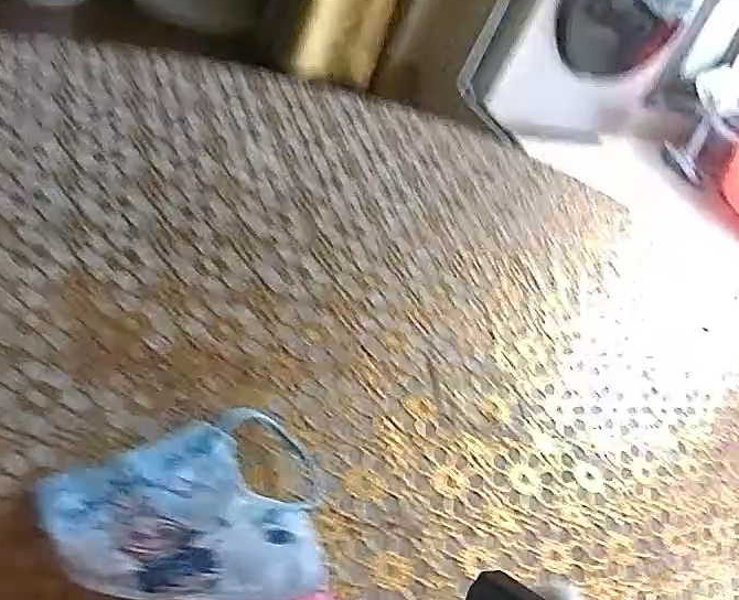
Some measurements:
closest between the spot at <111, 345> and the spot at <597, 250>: The spot at <111, 345>
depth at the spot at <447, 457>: 42.1 centimetres
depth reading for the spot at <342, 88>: 172.6 centimetres
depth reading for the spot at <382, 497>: 38.4 centimetres
